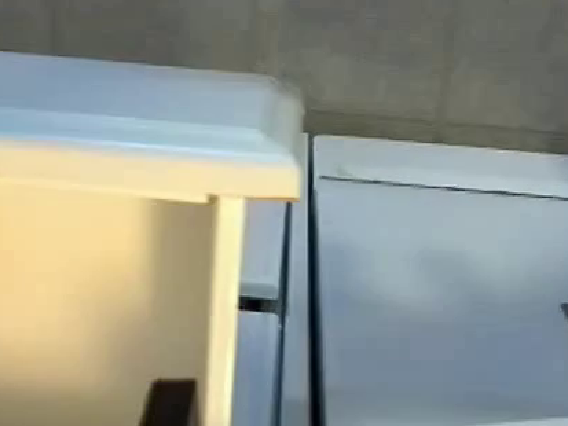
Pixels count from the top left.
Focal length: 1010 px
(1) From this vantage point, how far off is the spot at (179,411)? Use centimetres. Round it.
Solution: Close to 14 centimetres.
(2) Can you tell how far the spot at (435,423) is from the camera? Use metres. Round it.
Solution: Approximately 0.52 metres.
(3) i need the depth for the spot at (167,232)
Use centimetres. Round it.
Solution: Approximately 46 centimetres.
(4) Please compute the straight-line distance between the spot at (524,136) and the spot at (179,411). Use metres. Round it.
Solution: approx 1.10 metres
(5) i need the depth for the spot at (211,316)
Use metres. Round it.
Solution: Somewhere near 0.40 metres.
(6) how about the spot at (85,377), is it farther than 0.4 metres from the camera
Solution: yes
